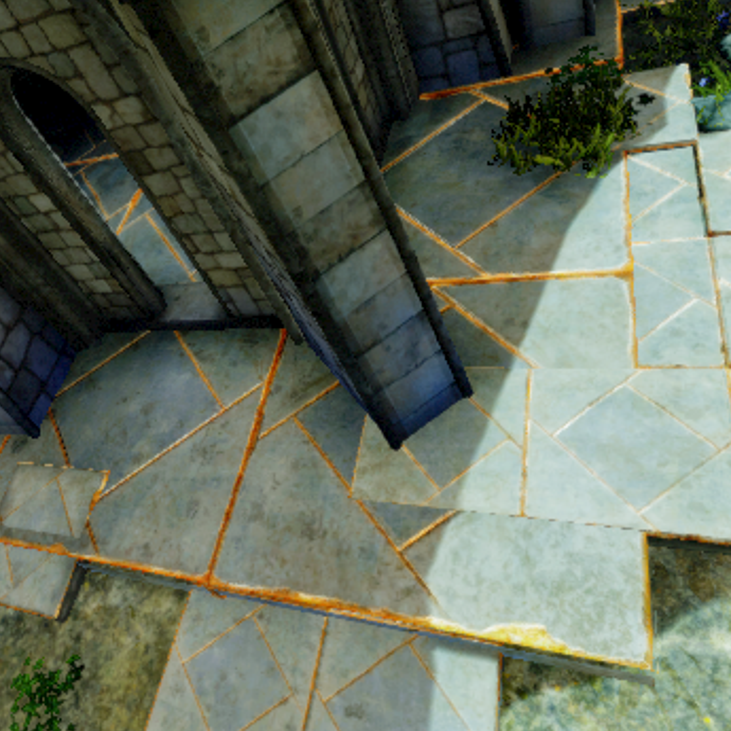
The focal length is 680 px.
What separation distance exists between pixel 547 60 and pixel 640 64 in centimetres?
85

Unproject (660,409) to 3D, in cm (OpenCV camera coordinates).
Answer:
(180, 25, 477)

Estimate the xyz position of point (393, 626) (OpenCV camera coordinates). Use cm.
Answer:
(12, 158, 447)

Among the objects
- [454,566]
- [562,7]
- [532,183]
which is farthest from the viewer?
[562,7]

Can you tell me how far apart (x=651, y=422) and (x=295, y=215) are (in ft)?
8.74

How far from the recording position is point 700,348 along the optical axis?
16.3 feet

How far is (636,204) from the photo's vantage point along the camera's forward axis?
230 inches

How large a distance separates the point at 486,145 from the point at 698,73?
1978mm

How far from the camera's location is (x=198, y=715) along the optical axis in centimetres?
455

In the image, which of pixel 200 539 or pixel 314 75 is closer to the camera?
pixel 314 75

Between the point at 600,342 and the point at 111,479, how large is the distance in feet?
13.2

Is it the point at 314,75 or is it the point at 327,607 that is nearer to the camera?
the point at 314,75

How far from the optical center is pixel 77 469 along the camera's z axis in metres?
5.79

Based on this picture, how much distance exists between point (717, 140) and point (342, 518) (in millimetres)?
4275

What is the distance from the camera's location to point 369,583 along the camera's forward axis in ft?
15.1

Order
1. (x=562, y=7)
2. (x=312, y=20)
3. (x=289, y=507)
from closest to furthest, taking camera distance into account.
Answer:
(x=312, y=20)
(x=289, y=507)
(x=562, y=7)

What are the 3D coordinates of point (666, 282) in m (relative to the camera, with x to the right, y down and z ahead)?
(2.10, -0.63, 5.33)

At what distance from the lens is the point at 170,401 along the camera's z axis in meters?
5.99

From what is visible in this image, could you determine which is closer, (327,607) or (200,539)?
(327,607)

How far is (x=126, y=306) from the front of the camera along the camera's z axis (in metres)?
6.37

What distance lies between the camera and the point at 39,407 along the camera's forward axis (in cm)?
627

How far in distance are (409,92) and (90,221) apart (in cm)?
379

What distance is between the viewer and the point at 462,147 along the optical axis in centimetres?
682
